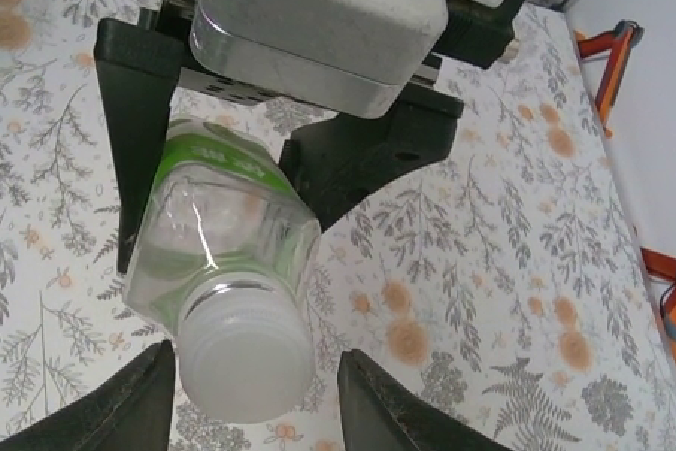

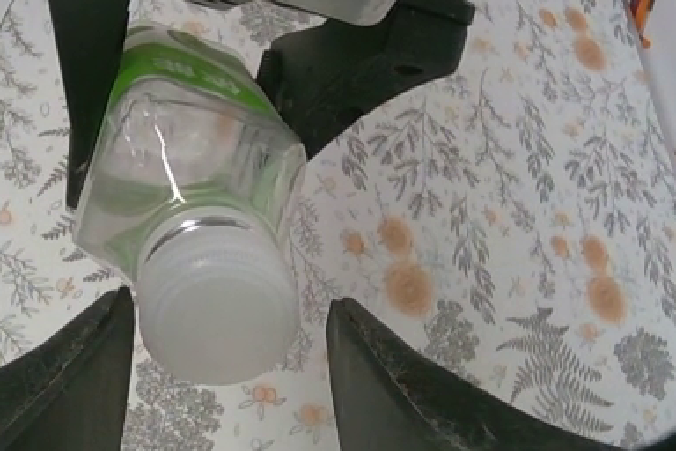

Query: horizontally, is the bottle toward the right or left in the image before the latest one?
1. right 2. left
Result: 2
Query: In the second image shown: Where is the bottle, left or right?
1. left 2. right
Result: 1
